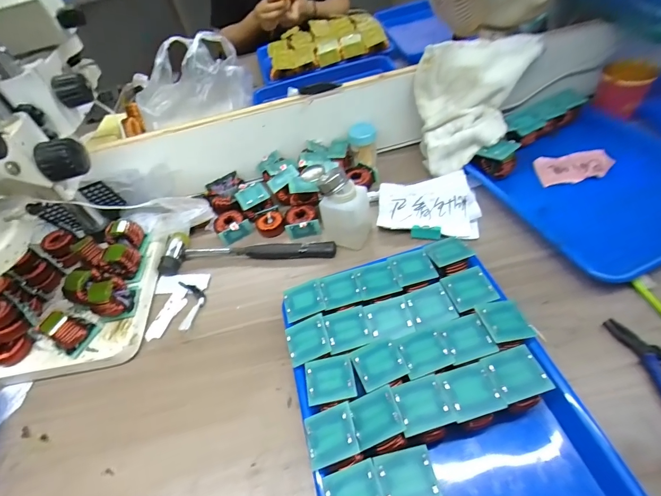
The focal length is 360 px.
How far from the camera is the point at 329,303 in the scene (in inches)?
16.39

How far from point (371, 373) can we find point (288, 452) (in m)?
0.118

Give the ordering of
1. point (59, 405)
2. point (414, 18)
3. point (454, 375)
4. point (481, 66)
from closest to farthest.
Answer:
1. point (454, 375)
2. point (59, 405)
3. point (481, 66)
4. point (414, 18)

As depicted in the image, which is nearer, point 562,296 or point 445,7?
point 562,296

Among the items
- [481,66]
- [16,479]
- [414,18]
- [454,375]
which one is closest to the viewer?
[454,375]

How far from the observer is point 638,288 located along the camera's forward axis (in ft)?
1.377

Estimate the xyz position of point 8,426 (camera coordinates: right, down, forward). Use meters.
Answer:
(-0.393, 0.217, 0.441)

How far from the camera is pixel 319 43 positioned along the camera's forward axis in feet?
3.105

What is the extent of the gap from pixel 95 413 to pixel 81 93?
52.7cm

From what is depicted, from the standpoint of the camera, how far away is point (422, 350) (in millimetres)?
360

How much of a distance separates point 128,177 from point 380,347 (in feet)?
1.717

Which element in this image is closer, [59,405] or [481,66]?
[59,405]

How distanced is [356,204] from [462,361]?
9.20 inches

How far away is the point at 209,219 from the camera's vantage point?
0.614m

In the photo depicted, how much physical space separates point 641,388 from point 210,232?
0.590 metres

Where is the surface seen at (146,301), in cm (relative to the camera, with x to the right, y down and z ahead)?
(-26.1, 7.6, 51.3)

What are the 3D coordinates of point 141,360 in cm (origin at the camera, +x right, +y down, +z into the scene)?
(-24.4, 14.6, 46.7)

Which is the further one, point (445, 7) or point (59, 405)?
point (445, 7)

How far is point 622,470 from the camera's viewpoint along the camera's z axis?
291mm

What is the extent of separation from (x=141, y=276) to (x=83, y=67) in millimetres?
472

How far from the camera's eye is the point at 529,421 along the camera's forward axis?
349 mm

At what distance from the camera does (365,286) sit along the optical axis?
1.367ft

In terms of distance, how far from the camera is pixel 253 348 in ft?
1.486
